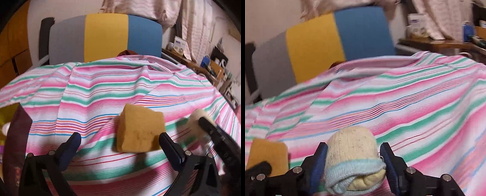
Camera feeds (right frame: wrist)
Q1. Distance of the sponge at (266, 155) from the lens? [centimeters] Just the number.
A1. 11.8

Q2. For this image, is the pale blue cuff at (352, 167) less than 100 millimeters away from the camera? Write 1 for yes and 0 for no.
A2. 1

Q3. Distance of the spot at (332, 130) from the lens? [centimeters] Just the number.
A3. 19.6

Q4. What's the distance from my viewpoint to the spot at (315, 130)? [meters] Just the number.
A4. 0.194

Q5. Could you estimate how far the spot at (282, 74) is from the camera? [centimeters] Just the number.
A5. 77.4

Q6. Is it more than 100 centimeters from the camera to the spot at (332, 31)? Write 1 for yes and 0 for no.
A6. 0

